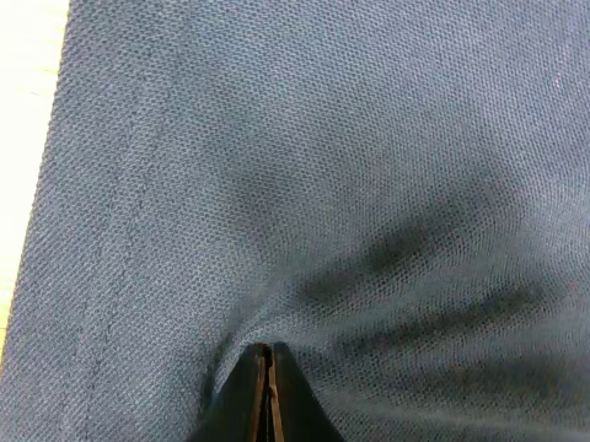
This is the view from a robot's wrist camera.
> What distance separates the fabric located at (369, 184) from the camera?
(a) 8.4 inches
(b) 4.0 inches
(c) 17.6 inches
(b)
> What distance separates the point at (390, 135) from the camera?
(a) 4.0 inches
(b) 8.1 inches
(a)
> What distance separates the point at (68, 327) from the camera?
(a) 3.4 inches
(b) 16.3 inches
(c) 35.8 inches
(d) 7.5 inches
(a)
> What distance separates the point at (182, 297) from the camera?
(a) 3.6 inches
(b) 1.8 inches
(a)
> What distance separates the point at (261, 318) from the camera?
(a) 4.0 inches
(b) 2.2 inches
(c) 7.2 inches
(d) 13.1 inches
(a)
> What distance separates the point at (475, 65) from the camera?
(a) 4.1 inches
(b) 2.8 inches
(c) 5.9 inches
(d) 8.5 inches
(a)
